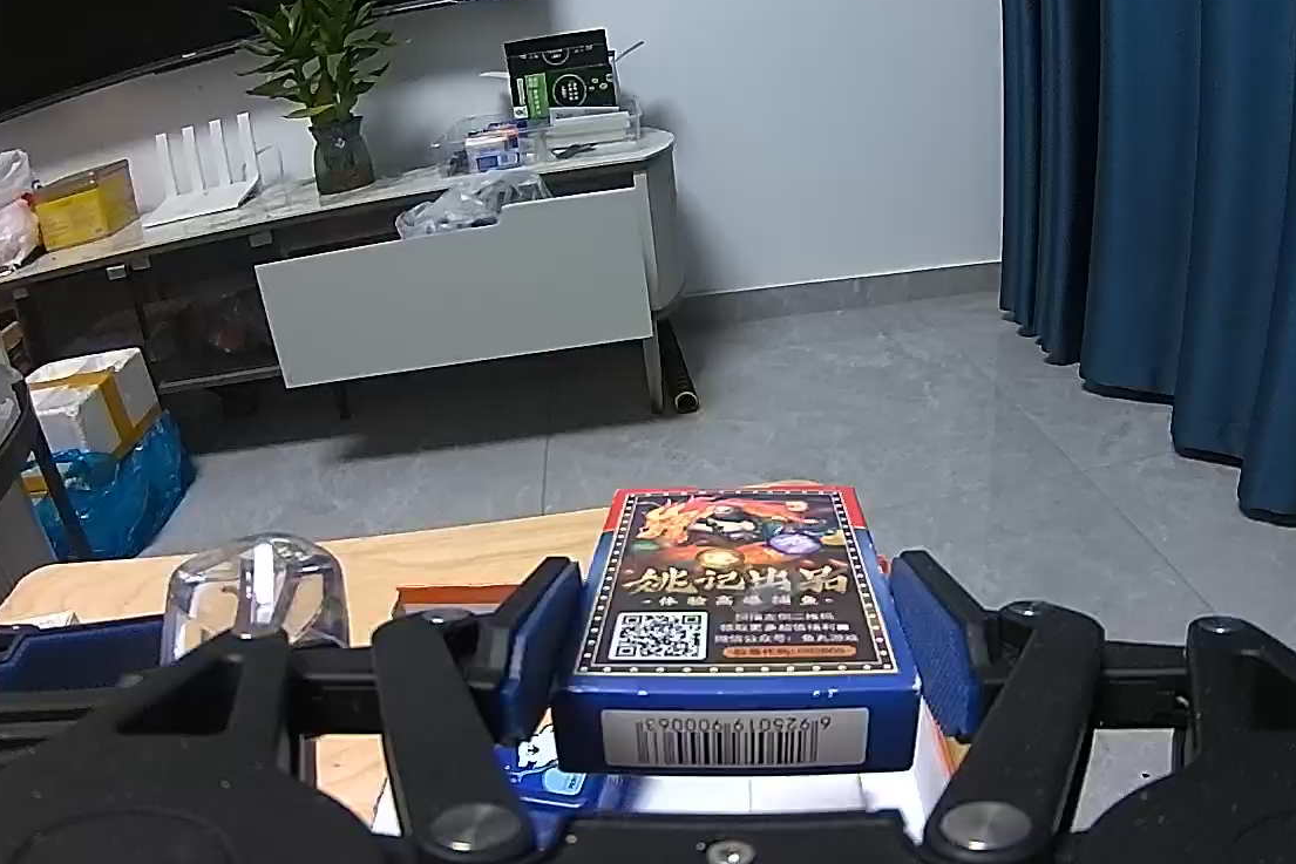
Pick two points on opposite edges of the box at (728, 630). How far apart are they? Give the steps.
Physical span ≈ 4.7 cm
Edge pixels: (578, 632), (900, 628)
Apparent span = √((900 - 578)² + (632 - 628)²) = 322 px
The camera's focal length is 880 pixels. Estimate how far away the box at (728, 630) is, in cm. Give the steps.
Depth = focal length × physical span / apparent span = 880 × 4.7 / 322 = 12.8 cm
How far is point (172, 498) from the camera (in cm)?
130.4
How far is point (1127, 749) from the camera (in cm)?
75.0
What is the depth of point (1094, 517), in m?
1.125
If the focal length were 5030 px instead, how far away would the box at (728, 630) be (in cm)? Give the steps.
Depth = focal length × physical span / apparent span = 5030 × 4.7 / 322 = 73.4 cm
